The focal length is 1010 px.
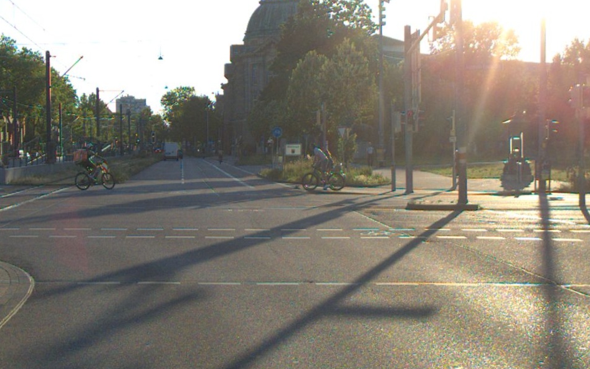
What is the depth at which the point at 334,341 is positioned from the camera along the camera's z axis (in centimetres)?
838

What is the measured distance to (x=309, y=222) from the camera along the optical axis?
21891mm

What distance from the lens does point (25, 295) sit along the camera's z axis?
34.6 ft

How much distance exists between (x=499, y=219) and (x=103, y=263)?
11683mm

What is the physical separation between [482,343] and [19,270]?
21.6 feet

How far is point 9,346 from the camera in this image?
25.7 ft

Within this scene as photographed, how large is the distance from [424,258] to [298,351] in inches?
279

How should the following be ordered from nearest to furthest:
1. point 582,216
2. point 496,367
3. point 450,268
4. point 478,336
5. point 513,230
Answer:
point 496,367, point 478,336, point 450,268, point 513,230, point 582,216

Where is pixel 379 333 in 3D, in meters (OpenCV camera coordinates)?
(0.71, 1.21, 8.68)

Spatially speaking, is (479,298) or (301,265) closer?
(479,298)

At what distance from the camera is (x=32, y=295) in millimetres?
10720

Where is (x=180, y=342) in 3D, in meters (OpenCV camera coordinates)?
(-0.93, 1.22, 8.14)

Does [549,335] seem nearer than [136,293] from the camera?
Yes

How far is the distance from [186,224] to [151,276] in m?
8.72

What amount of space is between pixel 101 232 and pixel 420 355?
40.3 ft

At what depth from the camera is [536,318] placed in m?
9.60

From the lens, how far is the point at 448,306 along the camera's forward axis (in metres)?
10.2

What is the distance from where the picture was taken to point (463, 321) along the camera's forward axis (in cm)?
933

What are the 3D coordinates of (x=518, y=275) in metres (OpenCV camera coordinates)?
(2.78, 1.08, 12.91)

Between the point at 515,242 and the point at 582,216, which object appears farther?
the point at 582,216

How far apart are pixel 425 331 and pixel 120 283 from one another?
421cm

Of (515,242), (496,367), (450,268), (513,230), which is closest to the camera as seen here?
(496,367)

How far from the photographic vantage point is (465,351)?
811cm
